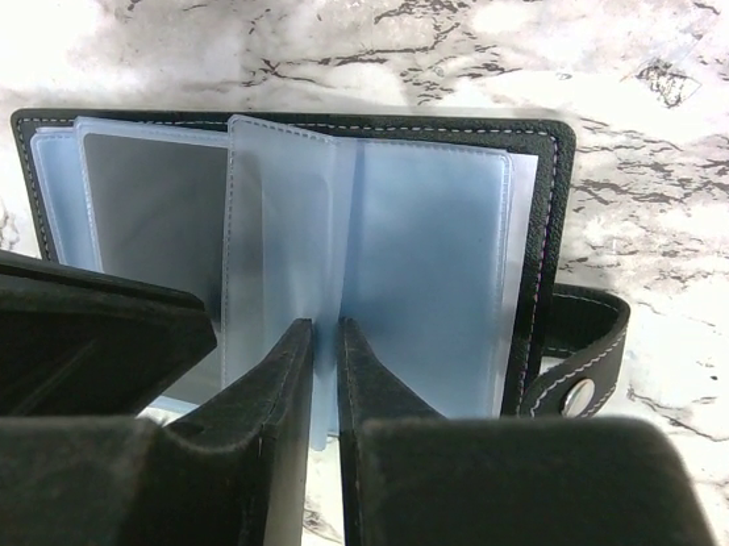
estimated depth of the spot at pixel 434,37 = 11.9 cm
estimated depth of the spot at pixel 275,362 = 10.7 cm
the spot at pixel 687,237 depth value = 12.3 cm
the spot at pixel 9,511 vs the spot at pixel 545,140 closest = the spot at pixel 9,511
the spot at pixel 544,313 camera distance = 13.0 cm
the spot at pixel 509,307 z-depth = 12.9 cm
